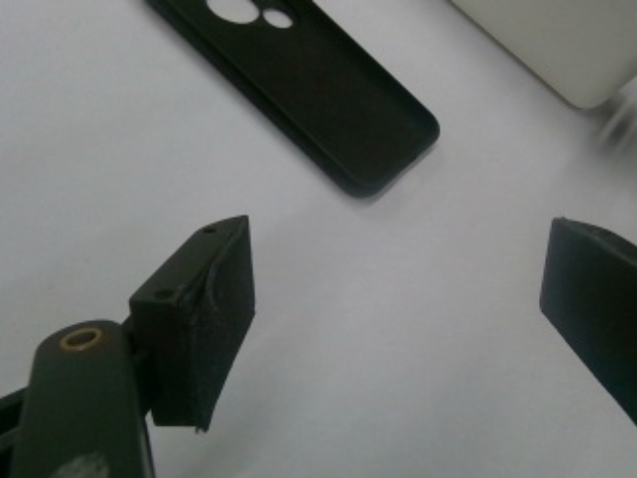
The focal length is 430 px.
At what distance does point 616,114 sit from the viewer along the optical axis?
32.3 centimetres

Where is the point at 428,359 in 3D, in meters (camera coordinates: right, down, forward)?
(0.046, 0.050, 0.177)

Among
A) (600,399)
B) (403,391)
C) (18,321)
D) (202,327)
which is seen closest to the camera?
(202,327)

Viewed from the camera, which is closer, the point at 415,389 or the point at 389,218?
the point at 415,389

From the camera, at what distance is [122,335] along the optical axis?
71 millimetres

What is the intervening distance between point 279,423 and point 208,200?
0.09m

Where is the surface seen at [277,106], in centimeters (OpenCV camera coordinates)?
(-1.9, -6.3, 20.8)

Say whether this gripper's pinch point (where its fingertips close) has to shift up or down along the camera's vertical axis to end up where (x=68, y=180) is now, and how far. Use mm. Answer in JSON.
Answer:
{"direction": "up", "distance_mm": 24}

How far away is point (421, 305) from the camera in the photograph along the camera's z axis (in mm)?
188

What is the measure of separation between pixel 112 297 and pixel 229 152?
0.260 feet

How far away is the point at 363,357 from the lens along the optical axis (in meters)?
0.17

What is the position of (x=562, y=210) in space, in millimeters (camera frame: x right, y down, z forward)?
(148, -18, 249)

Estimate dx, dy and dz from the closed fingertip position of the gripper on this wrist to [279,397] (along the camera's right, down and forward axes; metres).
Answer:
(-0.033, 0.054, 0.043)

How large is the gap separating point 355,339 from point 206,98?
0.13 meters

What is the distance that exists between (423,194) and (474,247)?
0.125 feet

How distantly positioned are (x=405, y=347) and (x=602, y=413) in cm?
10.4

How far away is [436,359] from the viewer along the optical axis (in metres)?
0.18

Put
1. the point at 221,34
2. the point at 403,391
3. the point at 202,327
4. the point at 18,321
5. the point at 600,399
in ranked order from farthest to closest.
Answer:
the point at 221,34 → the point at 600,399 → the point at 403,391 → the point at 18,321 → the point at 202,327

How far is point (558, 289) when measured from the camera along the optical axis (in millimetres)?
94

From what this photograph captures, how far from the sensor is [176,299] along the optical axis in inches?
2.72

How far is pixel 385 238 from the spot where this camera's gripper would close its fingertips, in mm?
91

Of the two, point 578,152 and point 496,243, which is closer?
point 496,243

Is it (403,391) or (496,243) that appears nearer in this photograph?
(403,391)

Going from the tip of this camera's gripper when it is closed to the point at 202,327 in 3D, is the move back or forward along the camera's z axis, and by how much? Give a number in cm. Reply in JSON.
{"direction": "back", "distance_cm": 3.5}

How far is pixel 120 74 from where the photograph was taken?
0.20m

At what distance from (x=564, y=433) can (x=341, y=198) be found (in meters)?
0.14

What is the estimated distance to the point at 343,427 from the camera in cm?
15.5
